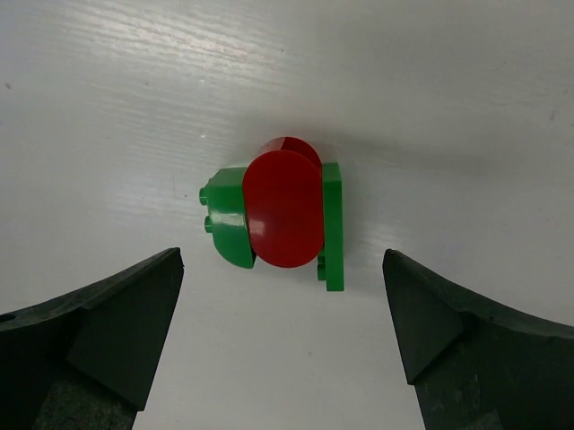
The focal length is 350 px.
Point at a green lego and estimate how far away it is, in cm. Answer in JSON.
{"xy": [221, 194], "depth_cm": 17.5}
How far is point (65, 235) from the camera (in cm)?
22.7
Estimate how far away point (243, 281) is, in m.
0.23
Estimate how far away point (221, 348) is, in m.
0.26
